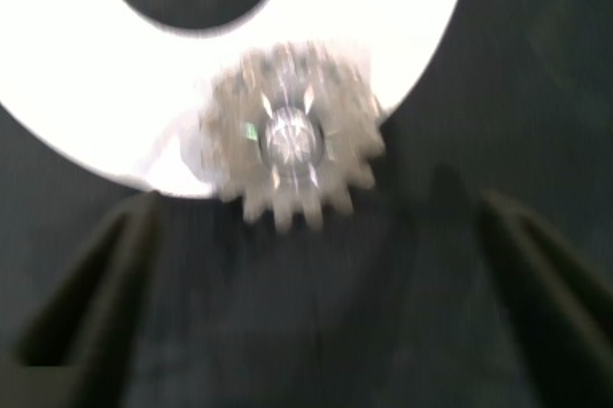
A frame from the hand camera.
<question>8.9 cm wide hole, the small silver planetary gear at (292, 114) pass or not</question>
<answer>yep</answer>
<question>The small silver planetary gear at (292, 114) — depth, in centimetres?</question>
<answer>~12.6 cm</answer>
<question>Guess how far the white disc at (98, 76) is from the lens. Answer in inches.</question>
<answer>~5.6 in</answer>
